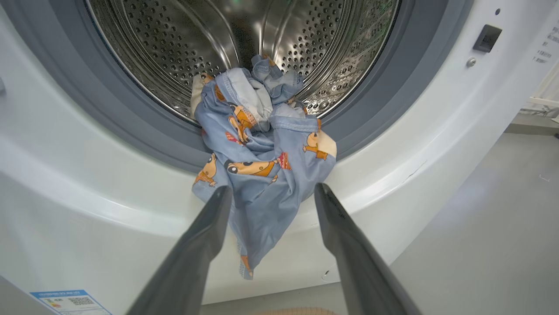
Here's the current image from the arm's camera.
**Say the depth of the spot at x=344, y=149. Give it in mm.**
approx. 227 mm

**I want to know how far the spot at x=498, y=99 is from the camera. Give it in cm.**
approx. 20.7 cm

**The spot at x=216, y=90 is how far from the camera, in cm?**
approx. 24.9 cm

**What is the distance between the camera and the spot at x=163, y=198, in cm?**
approx. 22.3 cm

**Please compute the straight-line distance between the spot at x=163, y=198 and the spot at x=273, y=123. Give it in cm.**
approx. 13.8 cm

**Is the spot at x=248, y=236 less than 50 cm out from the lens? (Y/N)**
Y

